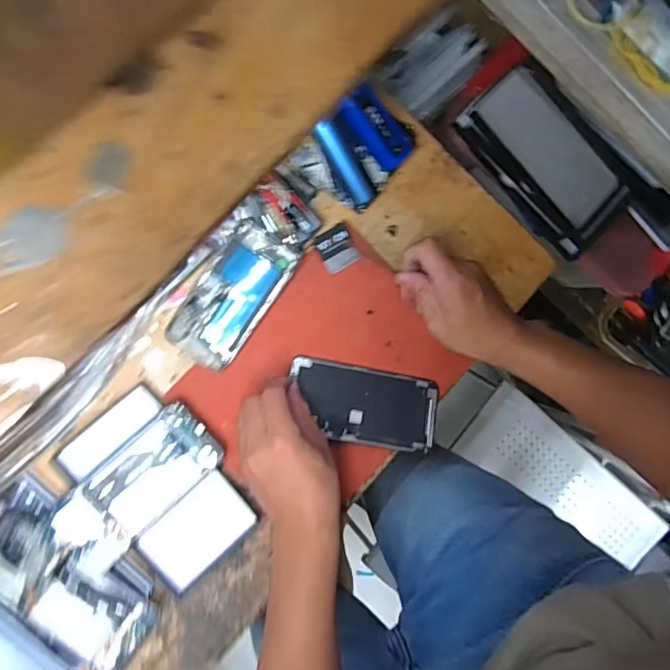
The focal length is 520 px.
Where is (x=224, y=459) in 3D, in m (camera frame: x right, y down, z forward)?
(-0.106, 0.116, 0.508)

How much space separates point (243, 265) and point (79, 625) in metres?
0.35

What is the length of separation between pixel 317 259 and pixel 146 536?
31.5 cm

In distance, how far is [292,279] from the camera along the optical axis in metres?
0.51

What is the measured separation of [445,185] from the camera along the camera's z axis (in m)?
0.54

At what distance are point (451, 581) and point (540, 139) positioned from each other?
1.543 ft

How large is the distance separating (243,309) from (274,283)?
0.04 m

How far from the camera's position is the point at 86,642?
488mm

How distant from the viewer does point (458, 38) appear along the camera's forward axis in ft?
2.00

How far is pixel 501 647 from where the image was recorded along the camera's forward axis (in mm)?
494

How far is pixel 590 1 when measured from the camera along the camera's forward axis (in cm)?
30.7

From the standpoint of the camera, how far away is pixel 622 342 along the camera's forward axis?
694mm

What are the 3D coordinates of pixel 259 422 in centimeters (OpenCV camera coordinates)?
(-6.6, 7.4, 45.8)

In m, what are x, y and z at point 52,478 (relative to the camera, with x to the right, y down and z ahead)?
(-0.257, 0.127, 0.485)

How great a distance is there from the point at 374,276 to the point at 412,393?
125 mm

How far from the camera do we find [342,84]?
13.0 cm

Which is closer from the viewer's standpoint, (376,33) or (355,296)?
(376,33)

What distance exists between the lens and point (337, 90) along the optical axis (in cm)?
13.0

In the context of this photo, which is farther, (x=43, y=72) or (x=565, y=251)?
(x=565, y=251)

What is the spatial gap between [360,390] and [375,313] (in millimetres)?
79

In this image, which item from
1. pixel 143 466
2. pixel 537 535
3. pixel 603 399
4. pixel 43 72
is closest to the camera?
pixel 43 72

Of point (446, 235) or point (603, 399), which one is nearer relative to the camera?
point (603, 399)

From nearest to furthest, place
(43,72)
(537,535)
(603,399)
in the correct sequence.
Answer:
(43,72)
(603,399)
(537,535)
